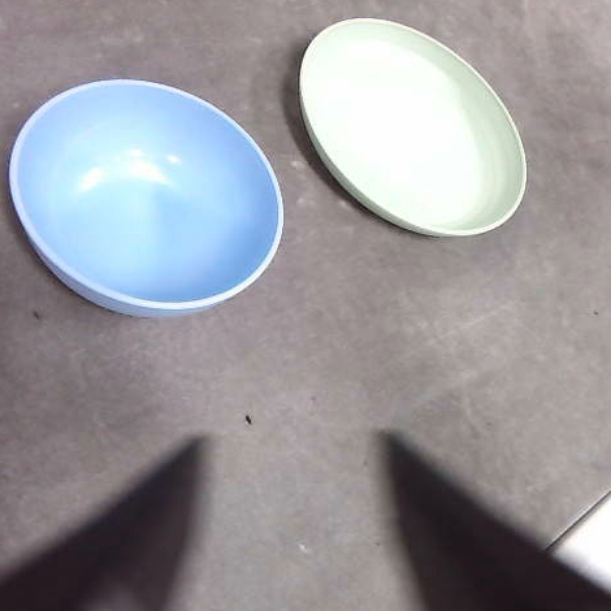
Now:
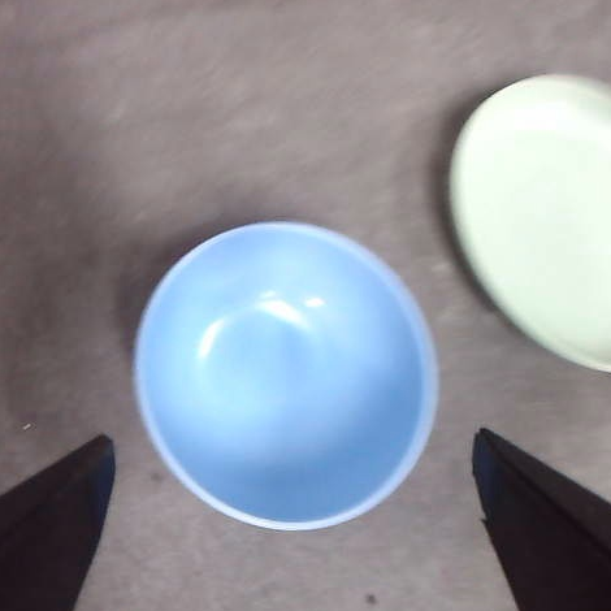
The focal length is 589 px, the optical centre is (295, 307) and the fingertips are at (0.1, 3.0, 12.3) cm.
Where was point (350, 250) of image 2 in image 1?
[206, 105]
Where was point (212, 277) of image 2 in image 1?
[81, 128]
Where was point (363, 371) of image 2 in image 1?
[223, 222]
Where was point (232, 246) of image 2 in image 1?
[97, 96]
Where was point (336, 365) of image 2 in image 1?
[199, 217]
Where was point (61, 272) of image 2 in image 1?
out of view
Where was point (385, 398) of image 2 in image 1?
[244, 236]
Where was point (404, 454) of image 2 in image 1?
[259, 264]
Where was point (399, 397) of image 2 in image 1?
[254, 232]
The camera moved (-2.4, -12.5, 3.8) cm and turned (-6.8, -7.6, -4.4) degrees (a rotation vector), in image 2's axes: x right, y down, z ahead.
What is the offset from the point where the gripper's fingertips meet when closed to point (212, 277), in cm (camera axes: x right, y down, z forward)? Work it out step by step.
Same point in image 1: (81, 128)
Lens distortion: small
With the camera's turn undone = (81, 128) rotated by (6.8, 7.6, 4.4) degrees = (175, 43)
Disparity in y = 43 - 277 = -234 px
Pixels from centre = 43 - 307 = -264 px
Depth = (focal length · move down - pixels from centre · move ahead) / disparity = (589 · (-12.5) - (-264) · 3.8) / (-234) = (-7362.5 - (-1003.2)) / (-234) = -6359.3 / (-234) = 27.2 cm
Right of the camera = (x - centre x) · depth / focal length = (212 - 295) · 27.2 / 589 = -3.8 cm
Down from the camera = (y - centre y) · depth / focal length = (277 - 307) · 27.2 / 589 = -1.4 cm
Offset = (right, down, depth) - fingertips = (-3.8, -1.4, 27.2) - (0.1, 3.0, 12.3) = (-3.9, -4.4, 14.9) cm
Would closing now pinch that exact spot? no
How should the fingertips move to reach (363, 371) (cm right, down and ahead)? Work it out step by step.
Same point in image 1: (223, 222)
Lens distortion: small
With the camera's turn undone = (223, 222) rotated by (6.8, 7.6, 4.4) degrees = (310, 147)
Disparity in y = 147 - 371 = -224 px
Pixels from centre = 147 - 307 = -160 px
Depth = (focal length · move down - pixels from centre · move ahead) / disparity = (589 · (-12.5) - (-160) · 3.8) / (-224) = (-7362.5 - (-608)) / (-224) = -6754.5 / (-224) = 30.2 cm
Right of the camera = (x - centre x) · depth / focal length = (363 - 295) · 30.2 / 589 = 3.5 cm
Down from the camera = (y - centre y) · depth / focal length = (371 - 307) · 30.2 / 589 = 3.3 cm
Offset = (right, down, depth) - fingertips = (3.5, 3.3, 30.2) - (0.1, 3.0, 12.3) = (3.4, 0.3, 17.9) cm
Would closing now pinch that exact spot? no
